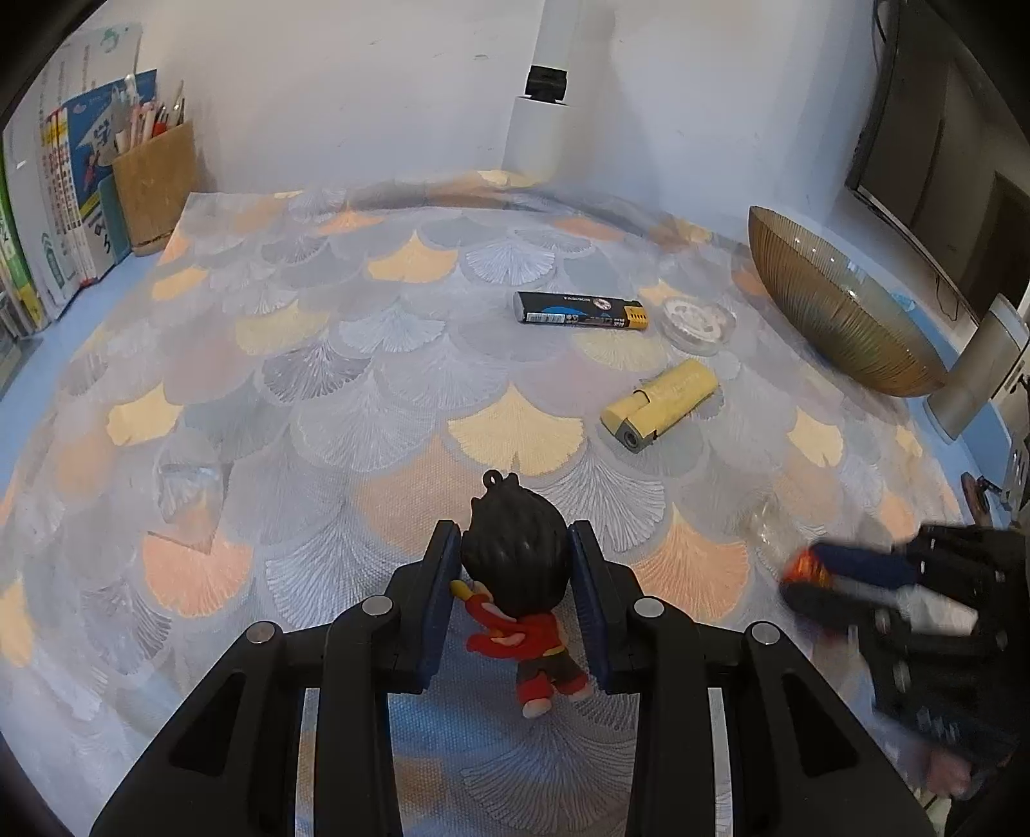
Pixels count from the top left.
### Give me the width of the yellow lighter seen at column 660, row 404, please. (Unit: centimetres)
approx. 2.4 centimetres

### What distance is there between the white post seen at column 541, row 123 and the black lighter seen at column 580, row 311 in centimetres?
approx. 17.4 centimetres

### The small figurine or the white post, which one's closer?
the small figurine

### i need the depth for the yellow lighter seen at column 660, row 404
(Unit: centimetres)
approx. 17.2 centimetres

